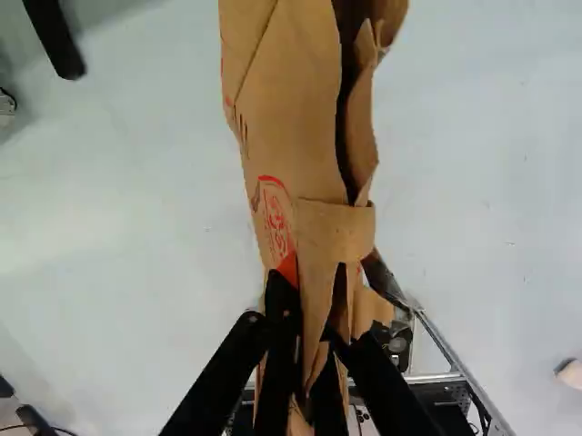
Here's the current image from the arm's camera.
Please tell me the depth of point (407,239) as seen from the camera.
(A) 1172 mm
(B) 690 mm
(B)
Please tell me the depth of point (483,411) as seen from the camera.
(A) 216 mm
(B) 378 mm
(B)
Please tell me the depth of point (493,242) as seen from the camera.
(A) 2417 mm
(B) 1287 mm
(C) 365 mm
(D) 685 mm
(D)
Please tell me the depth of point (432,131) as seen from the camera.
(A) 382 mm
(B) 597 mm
(B)
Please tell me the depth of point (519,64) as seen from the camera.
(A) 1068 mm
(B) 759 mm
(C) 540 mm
(C)
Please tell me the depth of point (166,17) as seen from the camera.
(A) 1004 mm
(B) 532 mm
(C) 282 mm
(B)
